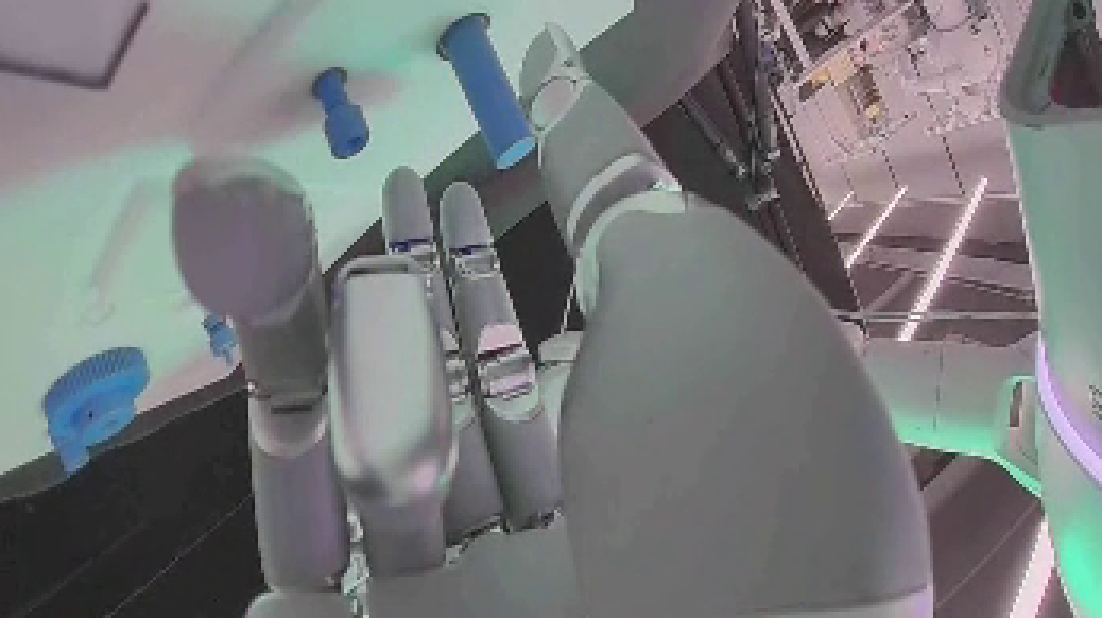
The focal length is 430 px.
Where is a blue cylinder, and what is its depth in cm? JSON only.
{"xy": [466, 46], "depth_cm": 13.9}
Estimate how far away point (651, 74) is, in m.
0.418
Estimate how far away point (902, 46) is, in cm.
243.8
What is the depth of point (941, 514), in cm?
228.8
